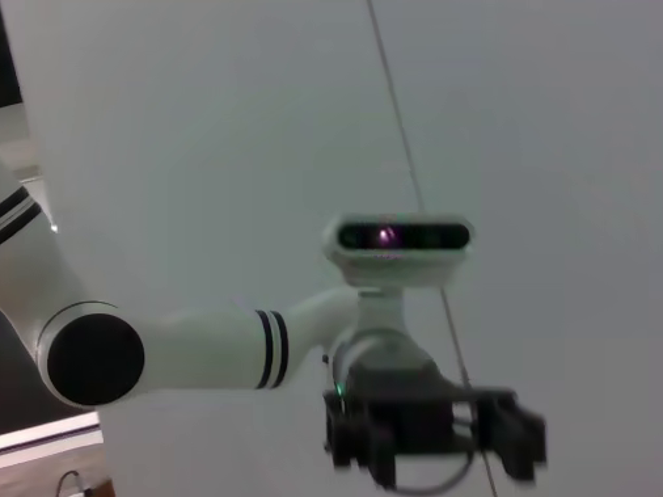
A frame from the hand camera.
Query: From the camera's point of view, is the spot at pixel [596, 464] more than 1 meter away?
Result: nope
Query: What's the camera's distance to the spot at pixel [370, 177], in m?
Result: 0.836 meters
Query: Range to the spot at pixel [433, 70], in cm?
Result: 84.5 centimeters
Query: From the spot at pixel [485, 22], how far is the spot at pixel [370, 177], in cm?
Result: 20.8 centimeters
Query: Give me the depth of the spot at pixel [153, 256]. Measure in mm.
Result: 825 millimeters
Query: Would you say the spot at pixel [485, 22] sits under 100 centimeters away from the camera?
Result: yep
